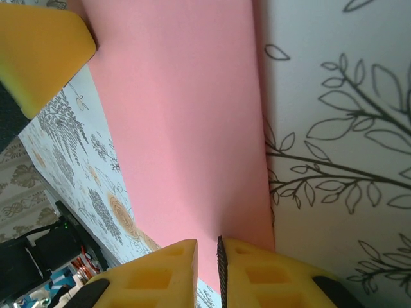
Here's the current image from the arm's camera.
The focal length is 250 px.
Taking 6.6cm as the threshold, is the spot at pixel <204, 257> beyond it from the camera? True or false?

true

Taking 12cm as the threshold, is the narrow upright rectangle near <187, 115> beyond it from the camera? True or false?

false

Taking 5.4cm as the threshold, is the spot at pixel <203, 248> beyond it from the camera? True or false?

true

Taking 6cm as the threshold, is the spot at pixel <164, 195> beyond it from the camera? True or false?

true

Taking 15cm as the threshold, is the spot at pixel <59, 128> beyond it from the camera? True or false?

true

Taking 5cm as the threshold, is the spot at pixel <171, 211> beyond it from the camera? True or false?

true

